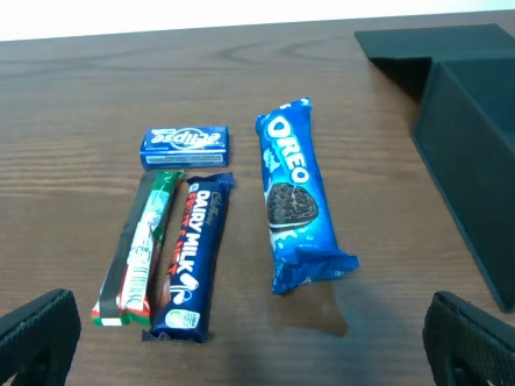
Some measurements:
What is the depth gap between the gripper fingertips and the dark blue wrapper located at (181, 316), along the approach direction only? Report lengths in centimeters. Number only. 9.4
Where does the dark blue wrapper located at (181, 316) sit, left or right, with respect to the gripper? left
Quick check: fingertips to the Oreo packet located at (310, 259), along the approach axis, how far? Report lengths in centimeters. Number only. 11.4
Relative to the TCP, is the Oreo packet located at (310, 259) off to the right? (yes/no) yes
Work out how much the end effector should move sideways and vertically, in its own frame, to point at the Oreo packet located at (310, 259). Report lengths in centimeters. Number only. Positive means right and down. [3.8, 7.4]
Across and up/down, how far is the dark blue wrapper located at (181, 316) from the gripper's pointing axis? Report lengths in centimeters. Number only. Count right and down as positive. [-3.9, 10.1]
